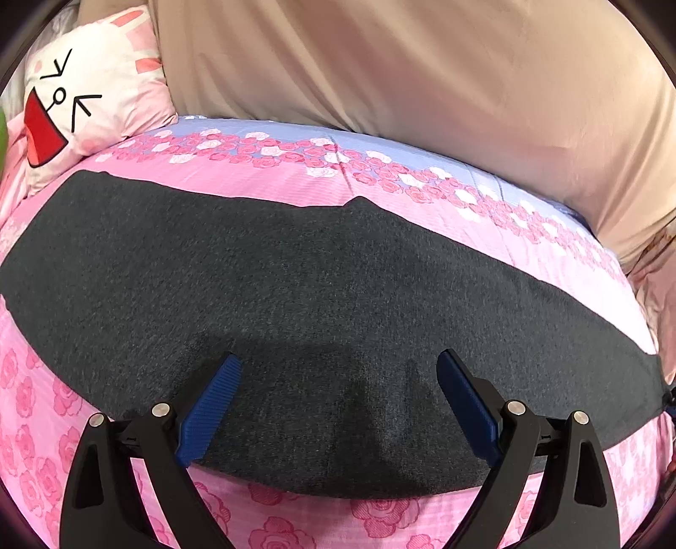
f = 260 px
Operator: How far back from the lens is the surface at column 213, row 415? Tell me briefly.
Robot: 8 centimeters from the camera.
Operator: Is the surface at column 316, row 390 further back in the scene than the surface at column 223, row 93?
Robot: No.
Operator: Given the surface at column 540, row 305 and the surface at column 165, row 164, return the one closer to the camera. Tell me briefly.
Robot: Should be the surface at column 540, row 305.
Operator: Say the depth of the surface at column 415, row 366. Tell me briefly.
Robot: About 14 centimeters from the camera.
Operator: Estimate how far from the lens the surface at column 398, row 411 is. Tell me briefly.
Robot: Somewhere near 12 centimeters.
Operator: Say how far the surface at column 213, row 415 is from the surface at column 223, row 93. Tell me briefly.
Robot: It comes to 54 centimeters.
